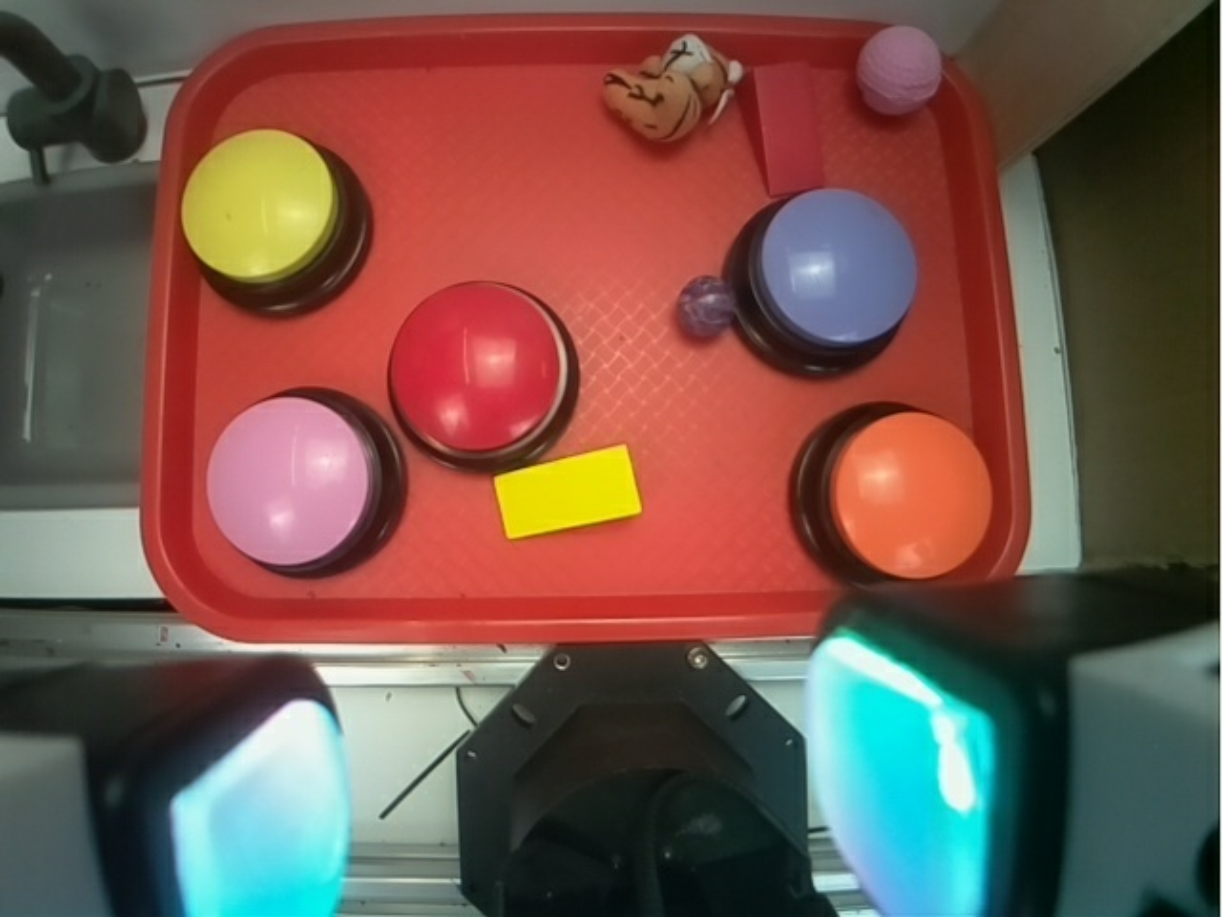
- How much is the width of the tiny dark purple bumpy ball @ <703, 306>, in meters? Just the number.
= 0.025
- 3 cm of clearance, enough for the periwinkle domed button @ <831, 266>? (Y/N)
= N
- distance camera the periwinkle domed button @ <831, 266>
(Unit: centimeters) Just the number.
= 26.8
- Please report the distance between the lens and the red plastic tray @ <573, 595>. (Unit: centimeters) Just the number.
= 29.2
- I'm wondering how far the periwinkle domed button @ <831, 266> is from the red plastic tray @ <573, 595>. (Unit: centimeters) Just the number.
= 18.5
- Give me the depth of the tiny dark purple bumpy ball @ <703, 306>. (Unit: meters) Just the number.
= 0.276
